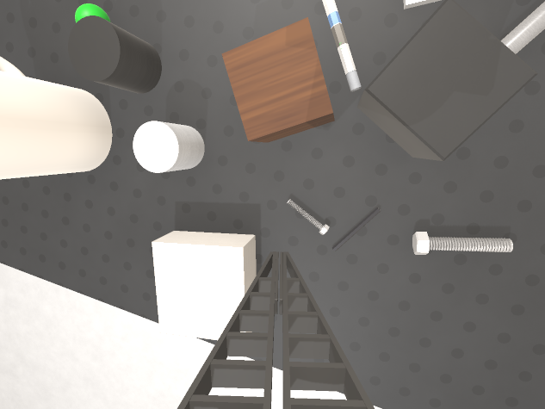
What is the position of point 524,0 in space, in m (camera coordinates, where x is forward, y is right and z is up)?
(0.189, 0.159, 0.129)

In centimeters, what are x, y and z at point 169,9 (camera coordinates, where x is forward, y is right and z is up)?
(23.8, -8.2, 15.6)

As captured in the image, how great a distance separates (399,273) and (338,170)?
0.09m

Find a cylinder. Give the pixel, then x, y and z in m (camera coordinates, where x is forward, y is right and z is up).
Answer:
(167,146), at (0.213, -0.075, 0.041)

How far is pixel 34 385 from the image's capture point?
1.46m

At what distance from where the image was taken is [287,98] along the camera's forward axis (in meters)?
0.18

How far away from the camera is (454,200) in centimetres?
21.9

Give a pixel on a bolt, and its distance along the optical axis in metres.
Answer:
[310,218], 0.238 metres

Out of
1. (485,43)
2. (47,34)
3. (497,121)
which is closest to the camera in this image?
(485,43)

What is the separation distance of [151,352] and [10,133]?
131.4 centimetres

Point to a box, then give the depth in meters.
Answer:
(201, 280), 0.236 meters

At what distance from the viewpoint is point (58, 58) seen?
0.27 m

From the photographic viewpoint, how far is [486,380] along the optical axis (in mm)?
237

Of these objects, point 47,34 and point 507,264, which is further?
point 47,34

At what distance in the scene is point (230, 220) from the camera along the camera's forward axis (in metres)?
0.26

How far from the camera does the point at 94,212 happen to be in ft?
0.95

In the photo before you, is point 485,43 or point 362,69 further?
point 362,69

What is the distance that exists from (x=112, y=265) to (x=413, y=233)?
10.94 inches

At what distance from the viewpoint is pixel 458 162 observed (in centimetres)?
21.4

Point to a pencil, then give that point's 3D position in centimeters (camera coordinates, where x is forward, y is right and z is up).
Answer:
(342, 44), at (20.9, 4.9, 11.2)

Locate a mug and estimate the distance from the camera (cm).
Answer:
[46,127], 20.9 cm

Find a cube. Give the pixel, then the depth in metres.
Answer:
(279, 83), 0.178 metres

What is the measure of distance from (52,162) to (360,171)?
23.4 cm
